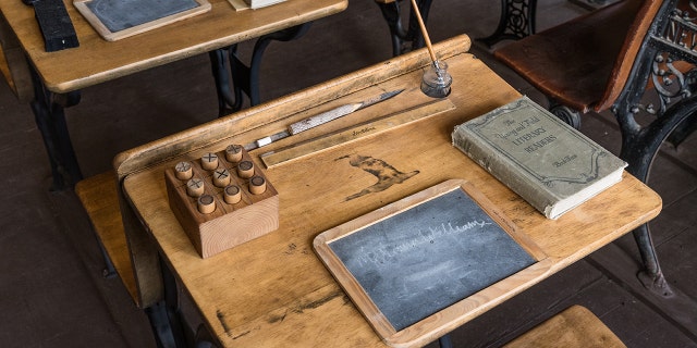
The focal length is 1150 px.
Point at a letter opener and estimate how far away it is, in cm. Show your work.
Pixel: (320, 120)
Endpoints: (244, 147), (403, 89)
Span in the image = √((403 - 244)² + (147 - 89)²) = 169 px
Physical span ≈ 24.5 cm
Distance = focal length × physical span / span in the image = 1150 × 24.5 / 169 = 166.7 cm
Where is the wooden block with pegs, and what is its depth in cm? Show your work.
Pixel: (221, 200)
Endpoints: (164, 178), (278, 221)
Span in the image = √((278 - 164)² + (221 - 178)²) = 122 px
Physical span ≈ 15.3 cm
Distance = focal length × physical span / span in the image = 1150 × 15.3 / 122 = 144.2 cm
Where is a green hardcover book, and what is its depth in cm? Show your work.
Pixel: (539, 156)
Endpoints: (459, 125), (613, 184)
Span in the image = √((613 - 459)² + (184 - 125)²) = 165 px
Physical span ≈ 22.7 cm
Distance = focal length × physical span / span in the image = 1150 × 22.7 / 165 = 158.2 cm
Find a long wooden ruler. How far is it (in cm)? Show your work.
Pixel: (356, 132)
Endpoints: (263, 160), (452, 103)
Span in the image = √((452 - 263)² + (160 - 103)²) = 197 px
Physical span ≈ 28.4 cm
Distance = focal length × physical span / span in the image = 1150 × 28.4 / 197 = 165.8 cm
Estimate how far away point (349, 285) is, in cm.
143.2
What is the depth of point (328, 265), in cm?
145.2
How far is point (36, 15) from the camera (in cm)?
193.4
